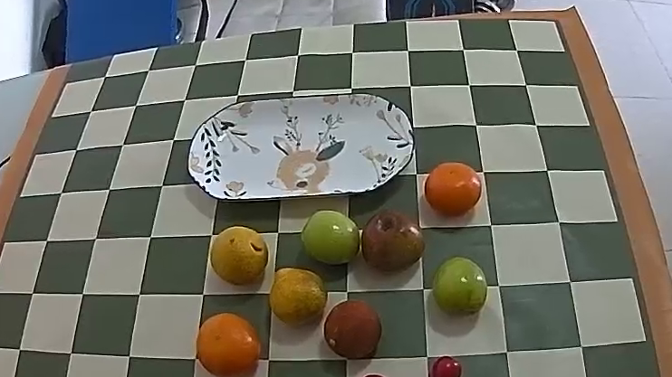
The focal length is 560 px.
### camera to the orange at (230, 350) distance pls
About 50.1 centimeters.

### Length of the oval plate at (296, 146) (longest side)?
My estimate is 27.4 centimeters.

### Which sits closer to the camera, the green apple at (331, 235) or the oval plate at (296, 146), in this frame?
the green apple

